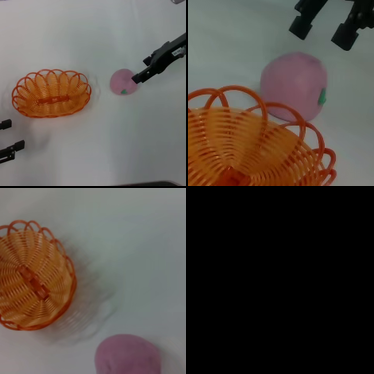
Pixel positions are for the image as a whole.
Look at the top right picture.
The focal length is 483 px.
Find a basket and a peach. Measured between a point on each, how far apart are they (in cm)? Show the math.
Basket: at (208, 173), depth ≈ 30.3 cm
Peach: at (294, 85), depth ≈ 39.4 cm
Difference in the image plane ≈ 8.2 cm
Depth difference = 39.4 - 30.3 = 9.1 cm
Total distance = √(difference in the image plane² + depth difference²) = √(8.2² + 9.1²) = 12.2 cm
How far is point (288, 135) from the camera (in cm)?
32.9
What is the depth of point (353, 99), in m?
0.47
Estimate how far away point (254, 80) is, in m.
0.47
